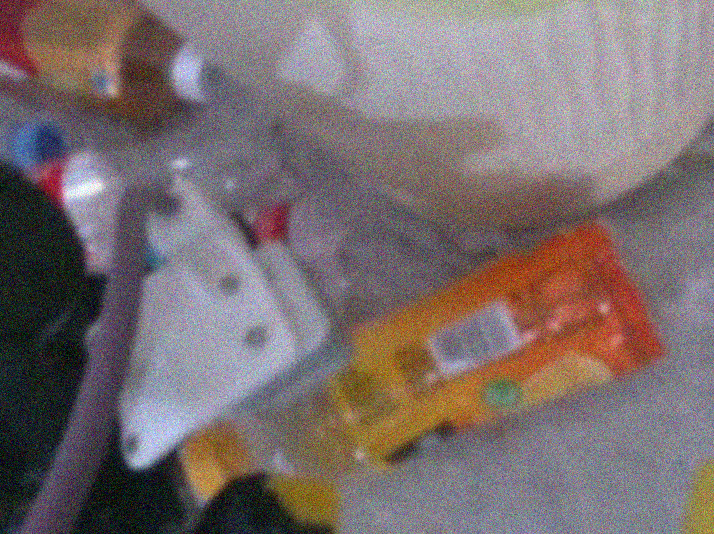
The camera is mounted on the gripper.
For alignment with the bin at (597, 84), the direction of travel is right.
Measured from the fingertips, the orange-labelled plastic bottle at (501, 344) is 0.228 m away.
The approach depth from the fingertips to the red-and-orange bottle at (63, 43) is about 0.387 m.
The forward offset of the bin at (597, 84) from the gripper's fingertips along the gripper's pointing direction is 0.185 m.
